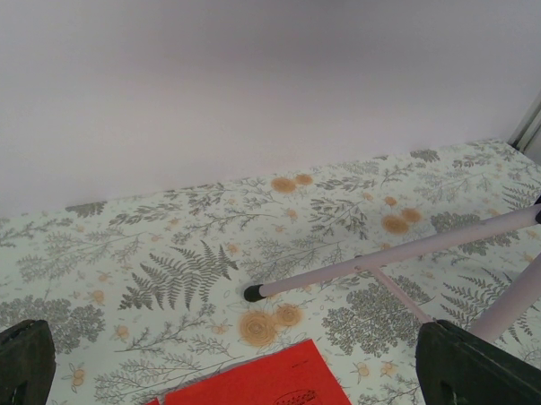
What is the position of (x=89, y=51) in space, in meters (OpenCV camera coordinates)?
(-0.205, -0.171, 0.418)

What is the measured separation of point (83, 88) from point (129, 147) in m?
0.10

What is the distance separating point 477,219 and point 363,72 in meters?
0.29

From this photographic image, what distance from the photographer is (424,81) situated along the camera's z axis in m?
0.66

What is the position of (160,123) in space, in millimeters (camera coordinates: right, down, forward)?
(-151, -108, 515)

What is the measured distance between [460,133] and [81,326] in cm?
74.2

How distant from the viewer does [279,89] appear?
555 millimetres

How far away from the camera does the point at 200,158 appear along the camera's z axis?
582 mm

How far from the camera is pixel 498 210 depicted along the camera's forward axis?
2.188 ft

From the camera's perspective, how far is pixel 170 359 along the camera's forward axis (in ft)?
1.32

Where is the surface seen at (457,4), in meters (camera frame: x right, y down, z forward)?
(0.263, -0.281, 0.578)

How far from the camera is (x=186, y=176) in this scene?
0.59 meters

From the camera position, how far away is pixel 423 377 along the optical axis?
96 mm

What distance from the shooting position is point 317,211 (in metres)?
0.61

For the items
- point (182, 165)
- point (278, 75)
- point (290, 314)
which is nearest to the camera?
point (290, 314)

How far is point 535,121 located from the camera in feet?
2.69

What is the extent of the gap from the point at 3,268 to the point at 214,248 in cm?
27.0

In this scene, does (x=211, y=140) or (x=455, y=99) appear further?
(x=455, y=99)

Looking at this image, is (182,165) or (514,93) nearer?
(182,165)

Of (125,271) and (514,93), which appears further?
(514,93)

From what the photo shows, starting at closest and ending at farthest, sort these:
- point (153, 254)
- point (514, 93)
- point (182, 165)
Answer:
point (153, 254) → point (182, 165) → point (514, 93)

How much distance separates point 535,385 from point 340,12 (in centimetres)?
52.7

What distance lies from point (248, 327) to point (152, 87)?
316mm
